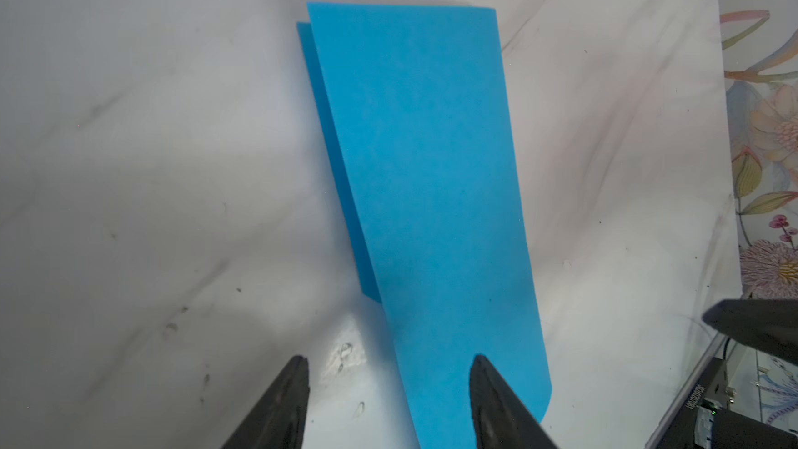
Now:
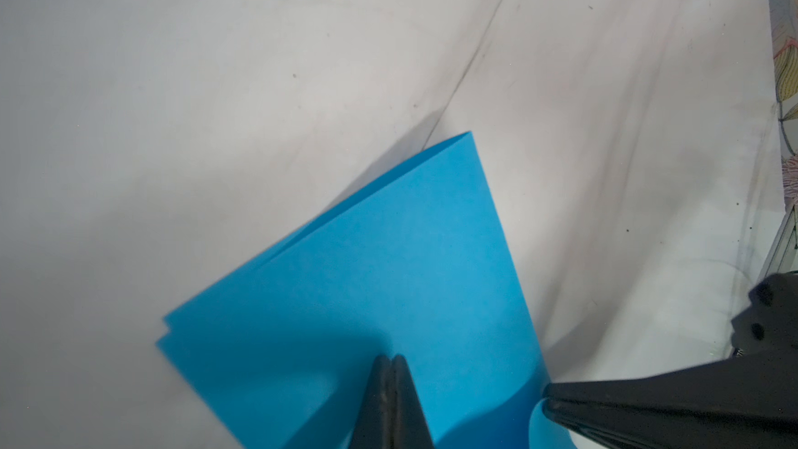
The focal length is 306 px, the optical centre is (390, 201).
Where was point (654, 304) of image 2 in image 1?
[616, 299]
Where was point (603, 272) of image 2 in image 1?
[577, 244]
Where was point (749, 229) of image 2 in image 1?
[705, 290]
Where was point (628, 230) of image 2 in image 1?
[600, 223]
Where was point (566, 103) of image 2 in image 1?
[563, 102]
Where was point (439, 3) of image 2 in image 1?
out of view
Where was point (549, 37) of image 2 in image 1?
[556, 54]
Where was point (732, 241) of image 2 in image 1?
[689, 291]
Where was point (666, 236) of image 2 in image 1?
[631, 249]
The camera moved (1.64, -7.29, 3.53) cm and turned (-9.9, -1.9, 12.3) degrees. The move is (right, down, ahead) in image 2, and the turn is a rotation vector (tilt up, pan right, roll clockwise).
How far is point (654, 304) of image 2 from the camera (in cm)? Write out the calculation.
Match in image 1: (616, 299)
Lens distortion: small
Corrected for the turn = (616, 299) rotated by (9.9, 1.9, -12.3) degrees = (636, 195)
Disparity in y = 195 - 304 = -109 px
Pixels from centre = 195 - 201 = -6 px
Depth = (focal length · move down - pixels from centre · move ahead) / disparity = (306 · (-7.29) - (-6) · 3.53) / (-109) = (-2230.74 - (-21.18)) / (-109) = -2209.56 / (-109) = 20.3 cm
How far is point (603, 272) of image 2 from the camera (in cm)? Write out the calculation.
Match in image 1: (577, 244)
Lens distortion: small
Corrected for the turn = (577, 244) rotated by (9.9, 1.9, -12.3) degrees = (591, 149)
Disparity in y = 149 - 272 = -123 px
Pixels from centre = 149 - 201 = -52 px
Depth = (focal length · move down - pixels from centre · move ahead) / disparity = (306 · (-7.29) - (-52) · 3.53) / (-123) = (-2230.74 - (-183.56)) / (-123) = -2047.18 / (-123) = 16.6 cm
